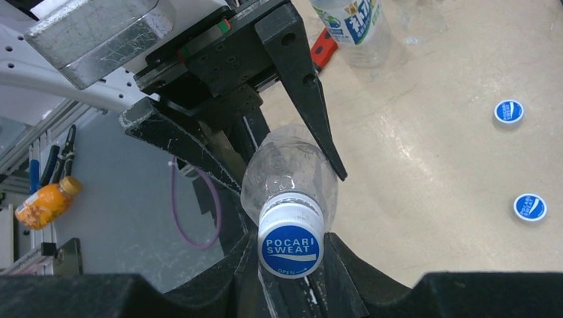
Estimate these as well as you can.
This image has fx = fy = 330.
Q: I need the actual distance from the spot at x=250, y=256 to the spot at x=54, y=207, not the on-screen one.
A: 76.4 cm
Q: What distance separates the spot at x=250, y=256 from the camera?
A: 10.4 cm
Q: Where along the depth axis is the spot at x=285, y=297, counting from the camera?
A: 44.6 cm
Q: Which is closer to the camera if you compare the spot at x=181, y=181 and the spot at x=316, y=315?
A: the spot at x=316, y=315
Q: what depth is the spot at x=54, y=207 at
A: 70.7 cm
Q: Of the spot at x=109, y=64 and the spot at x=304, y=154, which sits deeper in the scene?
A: the spot at x=304, y=154
